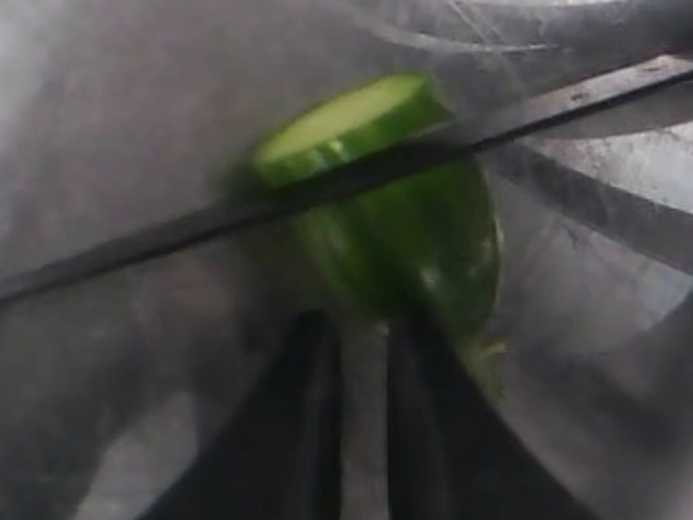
what's the forward distance to the knife at pixel (317, 192) from the fingertips along the approach axis
Answer: Roughly 0.7 cm.
To center the vegetable at pixel (406, 231) on the gripper's axis, what sideways and vertical motion is required?
Answer: 0.5 cm to the right / 1.9 cm up.
The knife at pixel (317, 192) is the target. How far do I shift sideways and vertically to align?
Answer: 0.6 cm to the left / 2.3 cm up.
Find the depth of the vegetable at pixel (406, 231).
Answer: Roughly 11.8 cm.
